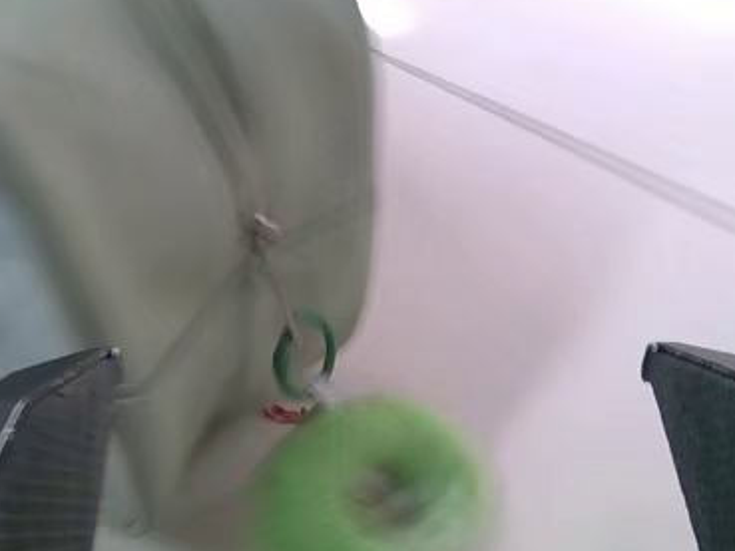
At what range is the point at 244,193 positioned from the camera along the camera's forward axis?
15.1 centimetres

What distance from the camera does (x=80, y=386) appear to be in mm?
85

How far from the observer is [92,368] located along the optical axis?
3.55 inches

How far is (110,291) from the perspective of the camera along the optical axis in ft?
0.38

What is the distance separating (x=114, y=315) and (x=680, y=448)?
0.260ft

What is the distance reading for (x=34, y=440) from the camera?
0.231 feet

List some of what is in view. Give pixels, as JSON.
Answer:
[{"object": "green plush keychain", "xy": [367, 506]}]

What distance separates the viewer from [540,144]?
322mm

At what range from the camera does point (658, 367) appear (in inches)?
4.06

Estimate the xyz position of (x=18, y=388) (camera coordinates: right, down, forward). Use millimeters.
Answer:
(-35, 11, 75)

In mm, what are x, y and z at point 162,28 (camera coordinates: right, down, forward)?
(-36, -43, 139)

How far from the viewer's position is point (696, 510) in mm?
91
